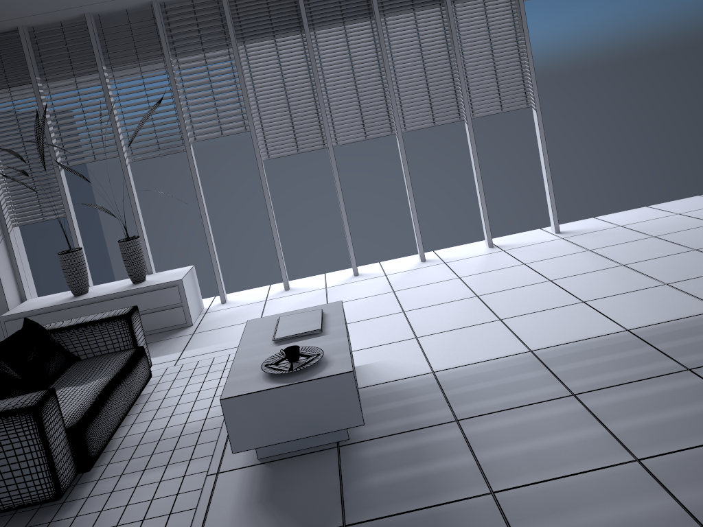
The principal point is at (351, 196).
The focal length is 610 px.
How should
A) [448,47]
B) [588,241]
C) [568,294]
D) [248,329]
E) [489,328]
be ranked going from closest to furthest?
1. [248,329]
2. [489,328]
3. [568,294]
4. [588,241]
5. [448,47]

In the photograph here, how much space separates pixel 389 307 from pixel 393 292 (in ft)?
1.34

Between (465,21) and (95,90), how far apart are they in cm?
375

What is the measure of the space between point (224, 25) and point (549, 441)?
15.9ft

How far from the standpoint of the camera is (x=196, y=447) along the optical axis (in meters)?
3.27

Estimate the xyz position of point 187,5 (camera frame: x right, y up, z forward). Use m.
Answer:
(-1.67, 1.93, 6.15)

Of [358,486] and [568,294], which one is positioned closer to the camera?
[358,486]

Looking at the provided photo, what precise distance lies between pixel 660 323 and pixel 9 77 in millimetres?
6181

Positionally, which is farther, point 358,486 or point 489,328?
point 489,328

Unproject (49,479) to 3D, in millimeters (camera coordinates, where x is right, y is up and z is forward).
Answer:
(-1427, -1343, 2862)

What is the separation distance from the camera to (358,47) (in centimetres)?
608

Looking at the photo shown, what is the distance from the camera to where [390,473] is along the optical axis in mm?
2684

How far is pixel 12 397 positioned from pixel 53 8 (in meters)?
3.74

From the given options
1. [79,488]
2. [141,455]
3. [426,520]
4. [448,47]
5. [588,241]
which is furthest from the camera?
[448,47]

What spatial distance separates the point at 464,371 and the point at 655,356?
1.03 metres

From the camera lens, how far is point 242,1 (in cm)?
598

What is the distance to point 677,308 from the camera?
3829 millimetres

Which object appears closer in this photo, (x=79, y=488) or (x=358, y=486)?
(x=358, y=486)

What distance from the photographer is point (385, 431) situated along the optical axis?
3.04 m

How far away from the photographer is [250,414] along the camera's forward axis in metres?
2.89

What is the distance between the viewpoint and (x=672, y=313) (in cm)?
377

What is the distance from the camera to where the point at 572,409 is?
9.54 ft

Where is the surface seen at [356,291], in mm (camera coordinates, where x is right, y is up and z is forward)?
(48, -888, 5649)
